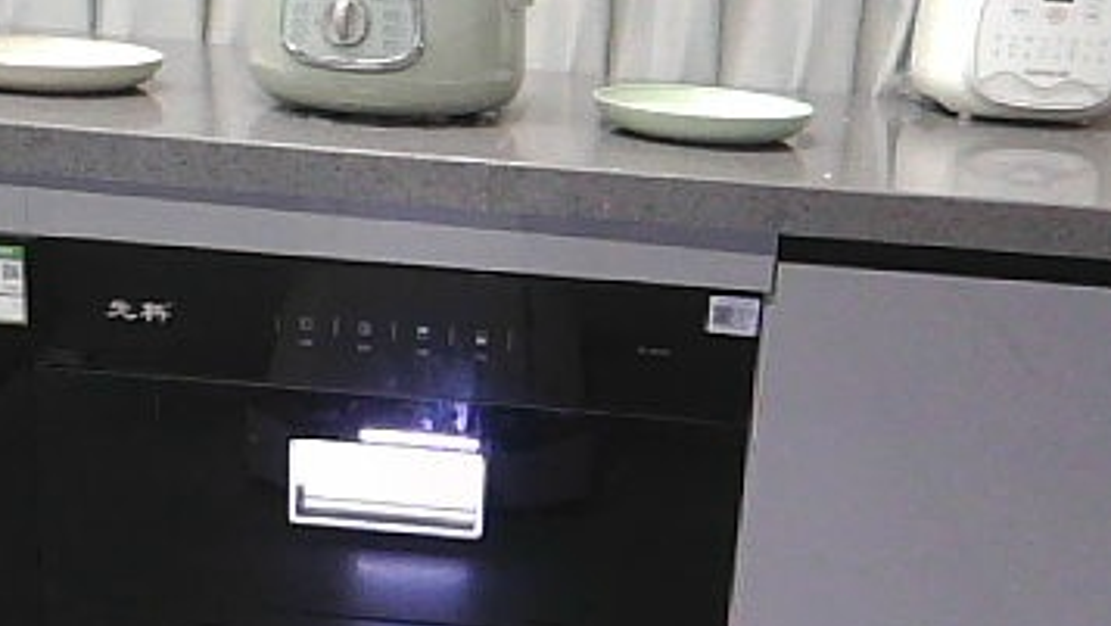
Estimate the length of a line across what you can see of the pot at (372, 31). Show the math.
Physical size ≈ 23.5 cm
Endpoints: (248, 23), (522, 42)
Size in pixels = √((522 - 248)² + (42 - 23)²) = 275 px
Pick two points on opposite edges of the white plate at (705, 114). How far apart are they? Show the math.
Physical size ≈ 17.4 cm
Endpoints: (604, 109), (806, 119)
Size in pixels = √((806 - 604)² + (119 - 109)²) = 202 px
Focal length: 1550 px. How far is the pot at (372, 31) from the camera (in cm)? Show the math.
Distance = focal length · physical size / size in pixels = 1550 · 23.5 / 275 = 132.5 cm
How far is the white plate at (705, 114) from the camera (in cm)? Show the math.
Distance = focal length · physical size / size in pixels = 1550 · 17.4 / 202 = 133.5 cm
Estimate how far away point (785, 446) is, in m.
1.264
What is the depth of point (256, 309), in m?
1.253
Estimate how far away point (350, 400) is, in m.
1.275
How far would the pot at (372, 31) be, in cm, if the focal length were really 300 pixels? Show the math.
Distance = focal length · physical size / size in pixels = 300 · 23.5 / 275 = 25.6 cm
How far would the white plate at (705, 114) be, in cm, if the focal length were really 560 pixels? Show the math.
Distance = focal length · physical size / size in pixels = 560 · 17.4 / 202 = 48.2 cm
